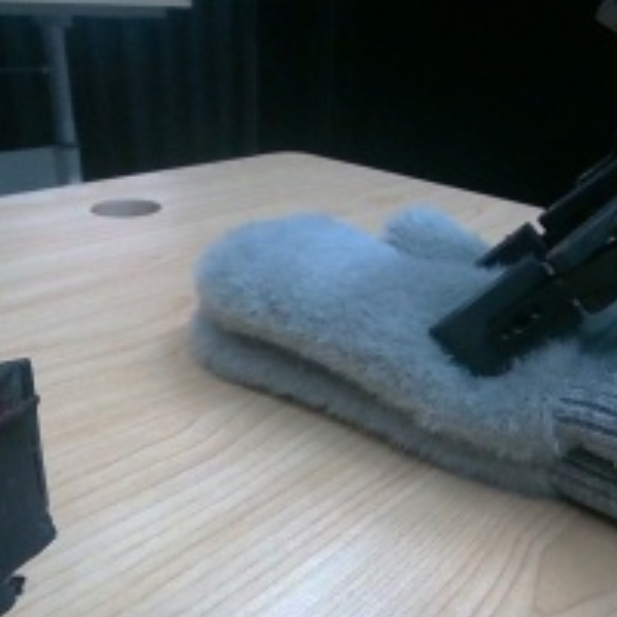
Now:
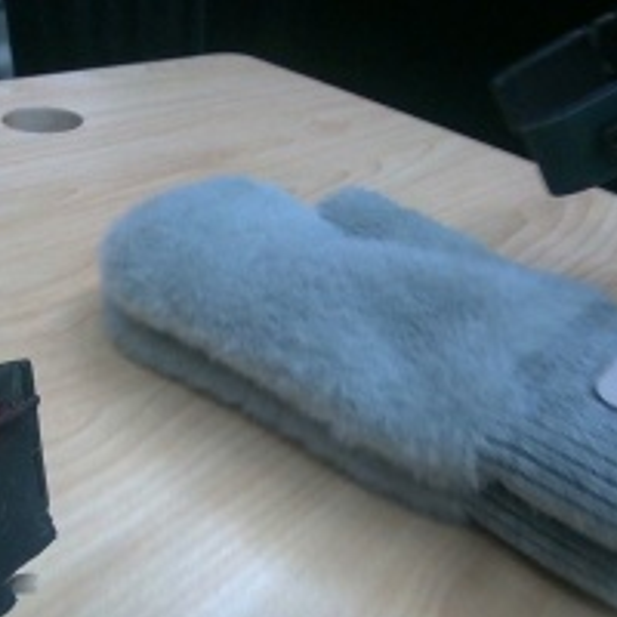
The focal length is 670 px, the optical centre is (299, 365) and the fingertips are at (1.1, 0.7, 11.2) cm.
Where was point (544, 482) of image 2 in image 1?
out of view
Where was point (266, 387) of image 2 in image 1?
[354, 380]
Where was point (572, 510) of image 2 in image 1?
out of view
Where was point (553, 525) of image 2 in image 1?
out of view
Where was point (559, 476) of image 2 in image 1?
out of view
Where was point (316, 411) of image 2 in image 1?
[402, 399]
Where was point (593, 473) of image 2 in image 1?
out of view
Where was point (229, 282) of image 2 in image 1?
[324, 284]
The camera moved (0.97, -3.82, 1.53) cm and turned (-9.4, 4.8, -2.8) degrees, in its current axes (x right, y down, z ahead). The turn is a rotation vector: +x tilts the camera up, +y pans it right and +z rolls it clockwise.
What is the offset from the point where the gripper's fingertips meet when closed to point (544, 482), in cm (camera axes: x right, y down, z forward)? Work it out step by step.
Same point in image 1: out of view, so can't triangulate
Estimated depth ≈ 16.8 cm
Right of the camera = (x − centre x) × depth ÷ focal length = (544 − 299) × 16.8 ÷ 670 = 6.1 cm
Down from the camera = (y − centre y) × depth ÷ focal length = (482 − 365) × 16.8 ÷ 670 = 2.9 cm
Offset = (right, down, depth) − fingertips = (6.1, 2.9, 16.8) − (1.1, 0.7, 11.2) = (5.0, 2.2, 5.6) cm
Would the fingertips close on that exact spot? no
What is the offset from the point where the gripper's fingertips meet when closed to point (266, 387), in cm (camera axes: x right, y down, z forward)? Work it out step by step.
Same point in image 1: (354, 380)
Lens distortion: small
Without the rotation = (354, 380) rotated by (9.4, -4.8, 2.8) degrees = (300, 271)
Disparity in y = 271 − 387 = -116 px
Pixels from centre = 271 − 365 = -94 px
Depth = (focal length × move down − pixels from centre × move ahead) ÷ disparity = (670 × (-3.82) − (-94) × 1.53) ÷ (-116) = (-2559.4 − (-143.82)) ÷ (-116) = -2415.58 ÷ (-116) = 20.8 cm
Right of the camera = (x − centre x) × depth ÷ focal length = (266 − 299) × 20.8 ÷ 670 = -1.0 cm
Down from the camera = (y − centre y) × depth ÷ focal length = (387 − 365) × 20.8 ÷ 670 = 0.7 cm
Offset = (right, down, depth) − fingertips = (-1.0, 0.7, 20.8) − (1.1, 0.7, 11.2) = (-2.1, 0.0, 9.6) cm
Would the fingertips close on that exact spot? no
